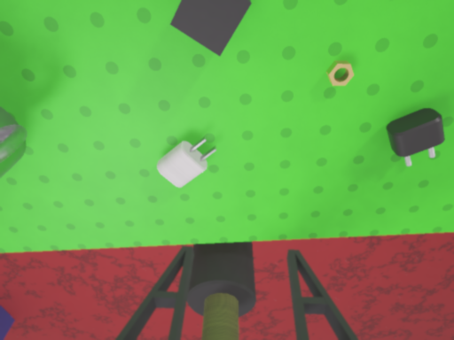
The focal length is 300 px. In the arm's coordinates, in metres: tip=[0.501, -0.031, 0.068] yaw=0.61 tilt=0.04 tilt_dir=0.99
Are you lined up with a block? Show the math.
Block: at (210, 21)
Going straight down, the gripper lands at: (235, 91)
Gap right in the picture ≈ -0.016 m
Gap up in the picture ≈ 0.056 m
Picture right, in the arm's axes = (cos(yaw), sin(yaw)) = (cos(0.61), sin(0.61)) = (0.820, 0.573)
Picture up, in the arm's axes = (-sin(yaw), cos(yaw)) = (-0.573, 0.820)
Move = gap right × picture right + gap up × picture up = -0.016 × (0.820, 0.573) + 0.056 × (-0.573, 0.820) = (-0.045, 0.037) m
Goal = tip + move = (0.501, -0.031) + (-0.045, 0.037) = (0.456, 0.006) m
Distance to move = √((-0.045)² + 0.037²) = 0.058 m
Lined up (within 0.02 m)? 0.058 ≥ 0.02, so no
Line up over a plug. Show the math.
Plug: at (183, 163)
Going straight down, the gripper lands at: (235, 91)
Gap right in the picture ≈ -0.045 m
Gap up in the picture ≈ -0.057 m
Picture right, in the arm's axes = (cos(yaw), sin(yaw)) = (cos(0.61), sin(0.61)) = (0.820, 0.573)
Picture up, in the arm's axes = (-sin(yaw), cos(yaw)) = (-0.573, 0.820)
Move = gap right × picture right + gap up × picture up = -0.045 × (0.820, 0.573) + (-0.057) × (-0.573, 0.820) = (-0.004, -0.073) m
Goal = tip + move = (0.501, -0.031) + (-0.004, -0.073) = (0.497, -0.104) m
Distance to move = √((-0.004)² + (-0.073)²) = 0.073 m
Lined up before the move (within 0.02 m)? 0.073 ≥ 0.02, so no
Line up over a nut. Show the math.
Nut: at (343, 78)
Going straight down, the gripper lands at: (235, 91)
Gap right in the picture ≈ 0.081 m
Gap up in the picture ≈ 0.011 m
Picture right, in the arm's axes = (cos(yaw), sin(yaw)) = (cos(0.61), sin(0.61)) = (0.820, 0.573)
Picture up, in the arm's axes = (-sin(yaw), cos(yaw)) = (-0.573, 0.820)
Move = gap right × picture right + gap up × picture up = 0.081 × (0.820, 0.573) + 0.011 × (-0.573, 0.820) = (0.060, 0.055) m
Goal = tip + move = (0.501, -0.031) + (0.060, 0.055) = (0.561, 0.024) m
Distance to move = √(0.060² + 0.055²) = 0.081 m
Lined up before the move (within 0.02 m)? 0.081 ≥ 0.02, so no
